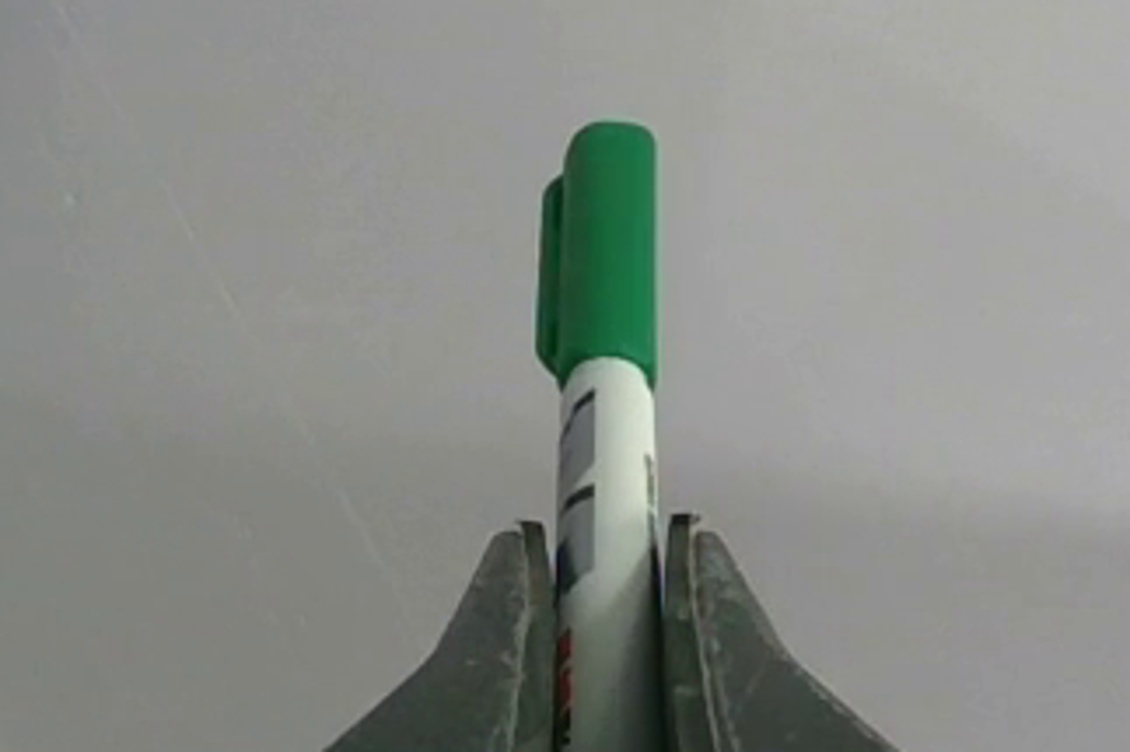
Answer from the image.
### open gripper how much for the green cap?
0.5in

